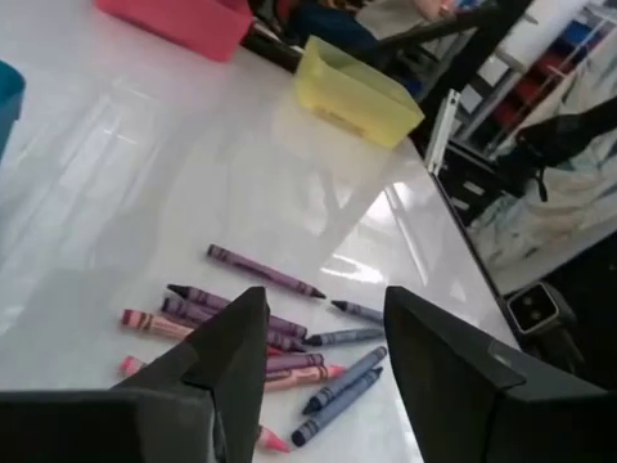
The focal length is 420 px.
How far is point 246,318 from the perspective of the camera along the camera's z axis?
0.281 ft

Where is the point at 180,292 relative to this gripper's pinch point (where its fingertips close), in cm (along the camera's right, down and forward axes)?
(-7.9, 1.5, 12.9)

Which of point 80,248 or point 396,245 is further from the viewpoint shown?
point 396,245

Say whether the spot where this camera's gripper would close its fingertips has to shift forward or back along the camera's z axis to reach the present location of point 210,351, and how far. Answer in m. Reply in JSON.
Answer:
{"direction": "back", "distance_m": 0.040}

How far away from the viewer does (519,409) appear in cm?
5.4

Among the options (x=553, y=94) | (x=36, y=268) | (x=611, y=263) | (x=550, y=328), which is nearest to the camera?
(x=36, y=268)

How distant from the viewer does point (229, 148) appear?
40.8 cm

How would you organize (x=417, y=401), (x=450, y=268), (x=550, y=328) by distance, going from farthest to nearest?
1. (x=450, y=268)
2. (x=550, y=328)
3. (x=417, y=401)

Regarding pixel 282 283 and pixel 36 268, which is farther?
pixel 282 283

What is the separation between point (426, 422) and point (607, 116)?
0.846 metres

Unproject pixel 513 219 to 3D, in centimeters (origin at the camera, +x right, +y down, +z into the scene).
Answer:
(110.3, -6.5, 229.9)

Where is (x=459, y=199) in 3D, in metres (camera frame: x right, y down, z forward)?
(0.298, -0.062, 0.842)

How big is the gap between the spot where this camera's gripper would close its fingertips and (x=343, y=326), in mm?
200

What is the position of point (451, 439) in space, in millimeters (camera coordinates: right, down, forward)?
(25, 36, 72)

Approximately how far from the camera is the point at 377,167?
579 millimetres

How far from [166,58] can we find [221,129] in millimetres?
143

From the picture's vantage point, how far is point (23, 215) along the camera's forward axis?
226mm

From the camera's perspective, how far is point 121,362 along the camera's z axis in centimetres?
19.5

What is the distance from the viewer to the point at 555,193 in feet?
6.935

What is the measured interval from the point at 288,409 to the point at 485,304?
29.7cm

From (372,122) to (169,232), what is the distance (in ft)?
1.418

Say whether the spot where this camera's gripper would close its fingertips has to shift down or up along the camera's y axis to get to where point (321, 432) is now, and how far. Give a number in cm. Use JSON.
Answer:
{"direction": "down", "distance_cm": 8.9}

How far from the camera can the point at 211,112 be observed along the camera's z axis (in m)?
0.446

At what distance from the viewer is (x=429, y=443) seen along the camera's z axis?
81mm

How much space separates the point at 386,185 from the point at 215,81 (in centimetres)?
25.3

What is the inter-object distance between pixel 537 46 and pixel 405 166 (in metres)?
3.833

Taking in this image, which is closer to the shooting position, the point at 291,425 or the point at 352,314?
the point at 291,425
